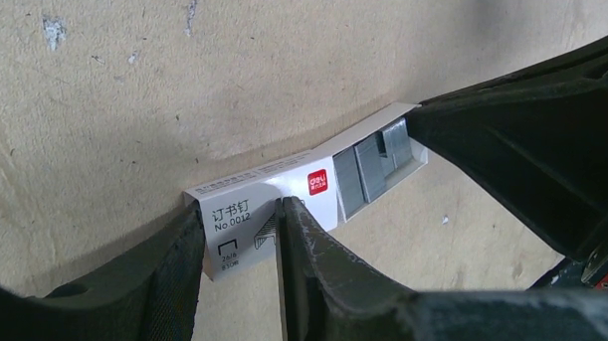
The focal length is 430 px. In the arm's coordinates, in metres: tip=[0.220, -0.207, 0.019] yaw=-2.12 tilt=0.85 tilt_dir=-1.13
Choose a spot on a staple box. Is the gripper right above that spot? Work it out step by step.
Staple box: pixel (270, 185)
Spot straight below the gripper: (246, 206)
Offset right in the picture ≈ 0.007 m
Offset up in the picture ≈ 0.008 m
Picture right, in the arm's axes = (cos(yaw), sin(yaw)) = (cos(-2.12), sin(-2.12)) = (-0.522, -0.853)
Picture up, in the arm's axes = (-sin(yaw), cos(yaw)) = (0.853, -0.522)
Move = offset right × picture right + offset up × picture up = 0.007 × (-0.522, -0.853) + 0.008 × (0.853, -0.522) = (0.003, -0.010) m
New position = tip + move = (0.220, -0.207) + (0.003, -0.010) = (0.223, -0.217) m
Length of the move = √(0.003² + (-0.010)²) = 0.010 m
Lined up (within 0.02 m)? 0.010 < 0.02, so yes
